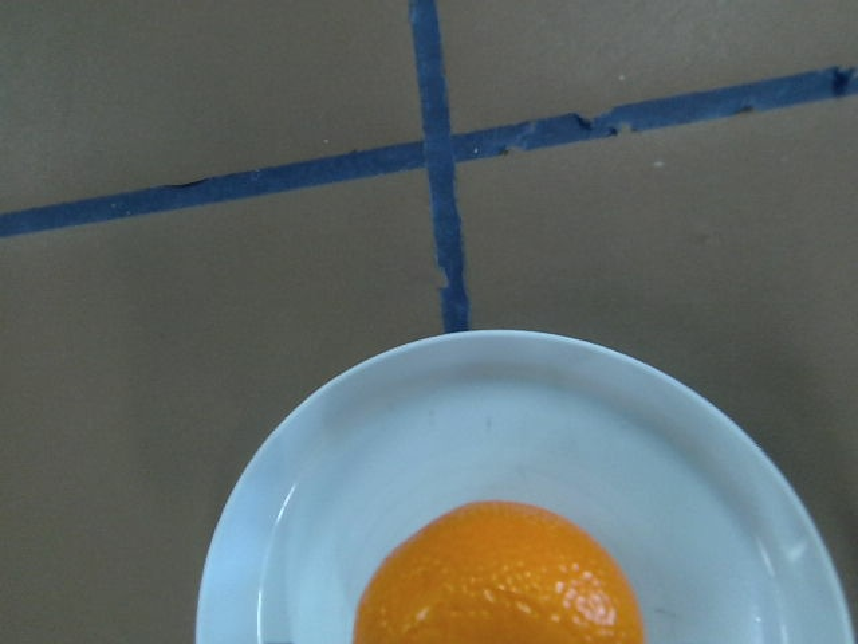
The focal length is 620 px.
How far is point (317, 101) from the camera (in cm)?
22.7
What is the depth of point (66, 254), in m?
0.24
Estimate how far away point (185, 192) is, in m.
0.23
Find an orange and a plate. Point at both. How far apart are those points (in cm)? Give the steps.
Orange: pixel (499, 577), depth ~ 15.8 cm
Plate: pixel (510, 415), depth ~ 19.9 cm
Offset across the image ~ 3.6 cm
Depth offset = 19.9 - 15.8 = 4.1 cm
Distance = sqrt(offset across the image**2 + depth offset**2) = sqrt(3.6**2 + 4.1**2) = 5.5 cm
